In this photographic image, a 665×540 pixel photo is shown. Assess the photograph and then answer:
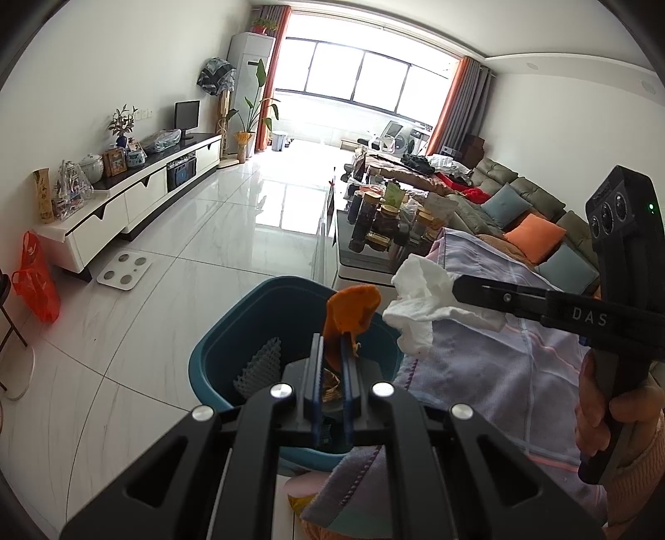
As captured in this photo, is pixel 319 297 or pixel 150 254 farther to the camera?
pixel 150 254

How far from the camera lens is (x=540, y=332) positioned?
25.7 cm

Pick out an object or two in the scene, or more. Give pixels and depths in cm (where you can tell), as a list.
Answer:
- TV cabinet (137, 199): 120.4 cm
- tissue (420, 308): 14.4 cm
- red plastic bag (35, 282)
- sofa (520, 207): 172.1 cm
- white scale (125, 272): 103.9 cm
- white foam net (260, 368)

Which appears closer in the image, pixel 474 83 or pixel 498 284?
pixel 498 284

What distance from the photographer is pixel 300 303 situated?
1.089 ft

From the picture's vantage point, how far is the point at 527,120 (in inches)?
75.90

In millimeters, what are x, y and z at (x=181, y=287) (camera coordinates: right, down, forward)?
(-751, 55, 1102)

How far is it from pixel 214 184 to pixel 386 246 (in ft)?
6.20

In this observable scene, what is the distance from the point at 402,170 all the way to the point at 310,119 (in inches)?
110.92

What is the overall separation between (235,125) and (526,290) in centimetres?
324.8

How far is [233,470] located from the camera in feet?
0.14

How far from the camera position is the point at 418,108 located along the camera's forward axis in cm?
386.7

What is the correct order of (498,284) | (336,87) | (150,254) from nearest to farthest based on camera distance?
1. (498,284)
2. (150,254)
3. (336,87)

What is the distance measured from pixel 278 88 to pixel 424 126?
9.343ft

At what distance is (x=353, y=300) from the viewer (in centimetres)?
11.7

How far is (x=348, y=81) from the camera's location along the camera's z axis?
369.5 cm

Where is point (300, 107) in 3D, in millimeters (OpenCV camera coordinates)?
(-618, -3083, 3910)

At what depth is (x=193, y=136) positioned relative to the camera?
6.500 feet
